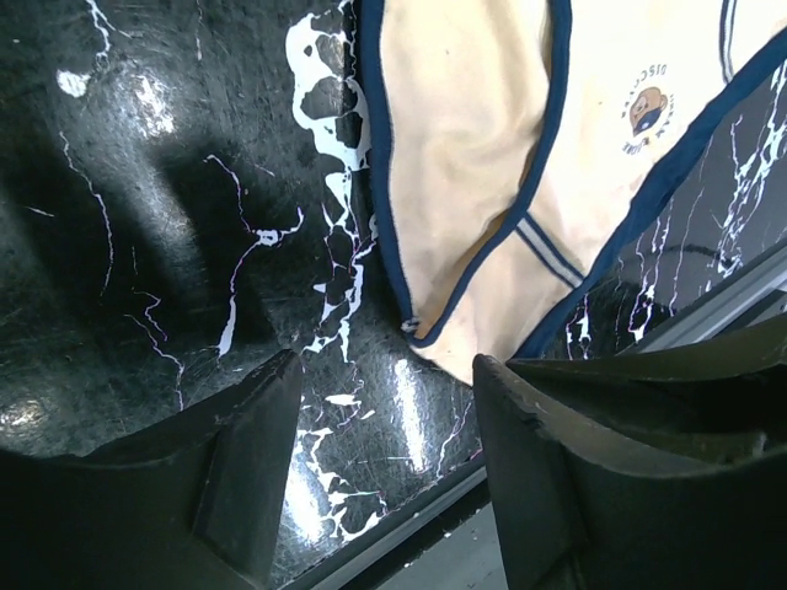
In the camera's view, which way would the dark navy edging at (670, 171) need to slide to line up with the underwear at (539, 125): right or left?
=> left
Which side should I shove the dark navy edging at (670, 171) from, right or left, so it slides out of the frame across the closer side edge?
=> left
